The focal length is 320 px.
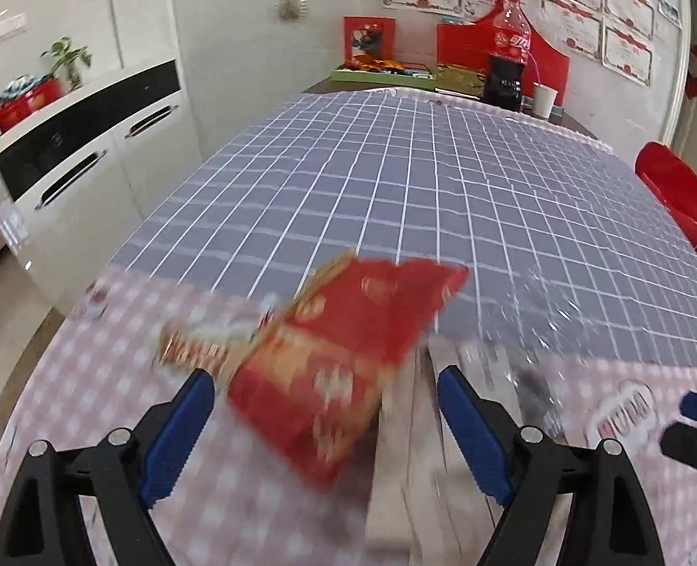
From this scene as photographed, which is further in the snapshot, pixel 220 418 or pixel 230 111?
pixel 230 111

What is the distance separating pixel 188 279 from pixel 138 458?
0.194 m

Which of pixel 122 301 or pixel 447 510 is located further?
pixel 122 301

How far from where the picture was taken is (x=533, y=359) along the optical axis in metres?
0.188

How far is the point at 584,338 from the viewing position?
0.650 feet

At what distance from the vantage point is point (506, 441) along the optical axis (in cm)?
7.0

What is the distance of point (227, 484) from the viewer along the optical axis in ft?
0.434

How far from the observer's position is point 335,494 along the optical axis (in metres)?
0.134

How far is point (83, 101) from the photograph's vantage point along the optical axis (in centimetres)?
59.1

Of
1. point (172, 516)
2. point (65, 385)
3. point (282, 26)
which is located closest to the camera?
point (172, 516)

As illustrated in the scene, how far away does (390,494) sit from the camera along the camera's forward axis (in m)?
0.134

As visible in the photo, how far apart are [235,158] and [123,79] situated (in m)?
0.879

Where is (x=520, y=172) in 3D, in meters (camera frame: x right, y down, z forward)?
(0.244, -0.155, 0.384)

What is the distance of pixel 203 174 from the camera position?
0.353 m

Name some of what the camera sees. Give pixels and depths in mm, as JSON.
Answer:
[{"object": "table", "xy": [428, 184], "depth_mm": 338}]

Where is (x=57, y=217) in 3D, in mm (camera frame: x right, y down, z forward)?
(-832, -194, 621)

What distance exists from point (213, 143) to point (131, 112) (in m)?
0.445

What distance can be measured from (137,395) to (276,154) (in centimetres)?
33.1
